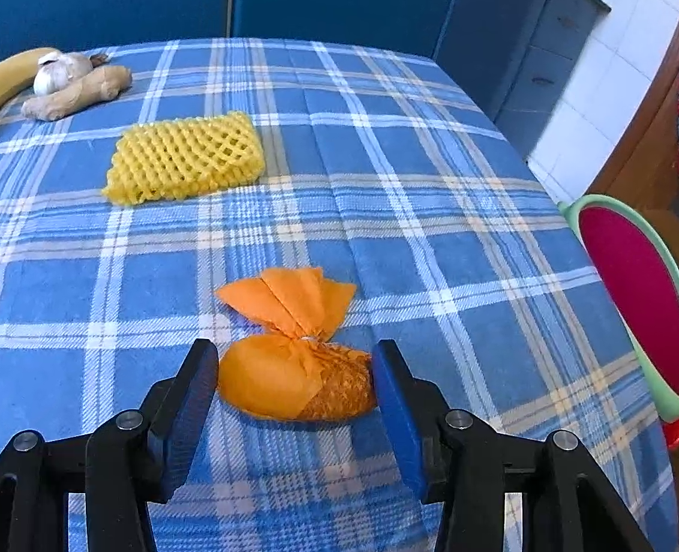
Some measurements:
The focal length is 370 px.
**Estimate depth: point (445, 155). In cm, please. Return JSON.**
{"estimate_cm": 25.3}

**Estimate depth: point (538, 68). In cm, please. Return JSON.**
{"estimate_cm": 91.7}

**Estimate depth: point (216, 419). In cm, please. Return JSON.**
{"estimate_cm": 12.2}

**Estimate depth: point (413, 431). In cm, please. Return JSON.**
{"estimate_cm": 7.9}

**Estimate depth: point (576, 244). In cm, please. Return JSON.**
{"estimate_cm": 23.1}

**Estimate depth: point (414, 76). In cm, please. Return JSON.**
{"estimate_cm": 33.7}

